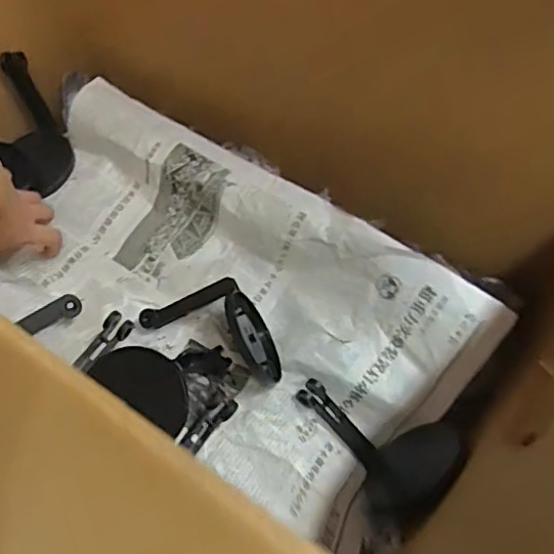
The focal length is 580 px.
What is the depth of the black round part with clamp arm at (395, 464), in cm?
56.6
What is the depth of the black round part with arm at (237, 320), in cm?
60.8
